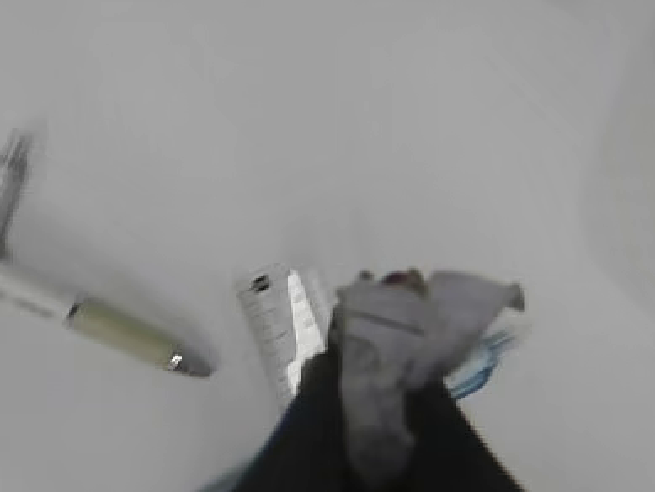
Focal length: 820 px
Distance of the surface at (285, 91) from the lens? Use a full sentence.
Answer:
The scene depth at the surface at (285, 91) is 314 millimetres.
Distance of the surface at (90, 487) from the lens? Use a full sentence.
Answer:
The scene depth at the surface at (90, 487) is 323 millimetres.
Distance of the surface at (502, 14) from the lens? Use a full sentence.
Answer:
The scene depth at the surface at (502, 14) is 313 millimetres.
